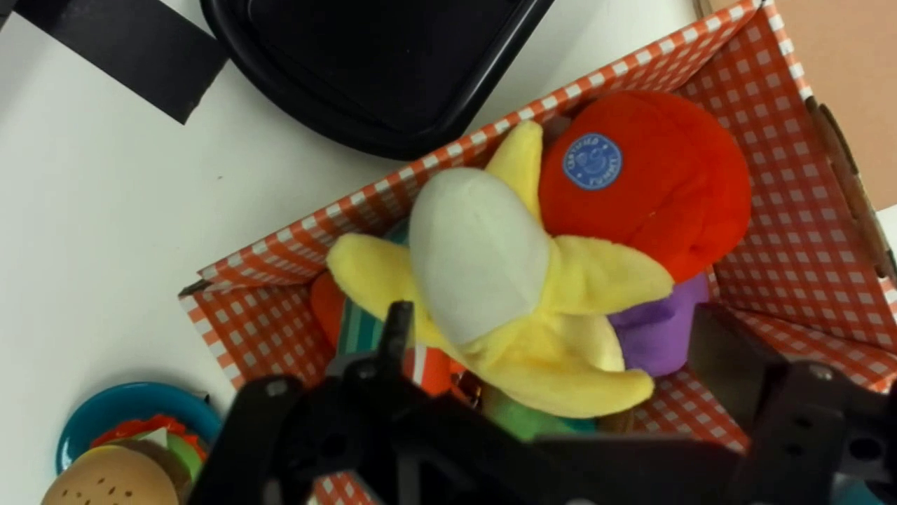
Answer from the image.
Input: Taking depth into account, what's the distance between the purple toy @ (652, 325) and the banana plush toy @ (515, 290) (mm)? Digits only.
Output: 112
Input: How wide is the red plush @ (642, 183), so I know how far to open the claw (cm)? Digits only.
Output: 7.5
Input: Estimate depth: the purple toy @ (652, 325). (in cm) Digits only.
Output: 24.2
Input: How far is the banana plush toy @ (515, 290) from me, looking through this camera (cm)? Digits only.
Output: 16.1
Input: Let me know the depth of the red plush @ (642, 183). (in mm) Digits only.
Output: 177
